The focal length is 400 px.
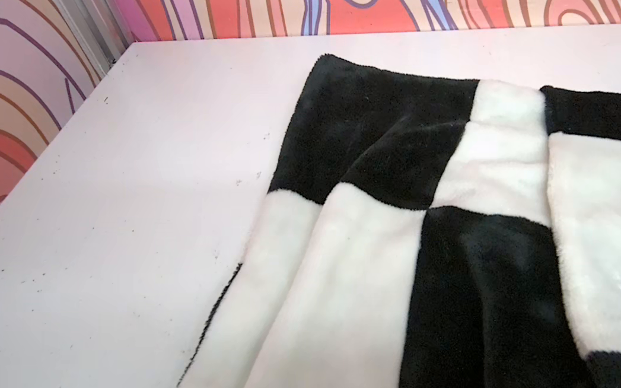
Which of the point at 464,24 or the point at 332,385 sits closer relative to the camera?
the point at 332,385

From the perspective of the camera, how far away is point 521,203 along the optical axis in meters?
0.220

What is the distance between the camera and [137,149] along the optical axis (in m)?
0.325

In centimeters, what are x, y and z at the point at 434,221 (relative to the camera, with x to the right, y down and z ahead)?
(7.2, 1.5, 22.0)

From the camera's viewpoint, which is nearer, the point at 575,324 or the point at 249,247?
the point at 575,324

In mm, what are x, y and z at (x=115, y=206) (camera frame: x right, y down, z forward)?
(-123, 8, 287)

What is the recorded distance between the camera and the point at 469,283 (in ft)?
0.626

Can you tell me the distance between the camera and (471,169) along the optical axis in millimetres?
246

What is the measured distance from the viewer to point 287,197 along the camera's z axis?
260mm

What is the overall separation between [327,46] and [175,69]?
0.465 ft

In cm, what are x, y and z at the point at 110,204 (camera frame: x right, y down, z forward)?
(-12.7, 0.7, 28.9)

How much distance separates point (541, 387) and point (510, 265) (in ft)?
0.189

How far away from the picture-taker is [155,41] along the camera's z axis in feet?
1.571

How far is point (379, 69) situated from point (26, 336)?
29.2cm

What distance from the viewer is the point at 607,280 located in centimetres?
17.8

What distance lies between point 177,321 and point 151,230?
68mm

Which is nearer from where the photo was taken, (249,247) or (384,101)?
(249,247)

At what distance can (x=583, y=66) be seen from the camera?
0.305 meters

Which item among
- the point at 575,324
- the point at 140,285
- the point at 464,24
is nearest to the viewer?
the point at 575,324

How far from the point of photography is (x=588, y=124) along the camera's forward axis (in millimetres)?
246

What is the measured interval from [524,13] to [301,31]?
234 mm

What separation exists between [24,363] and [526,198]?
0.278 metres

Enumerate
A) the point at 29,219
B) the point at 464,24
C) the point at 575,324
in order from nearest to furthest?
the point at 575,324 → the point at 29,219 → the point at 464,24
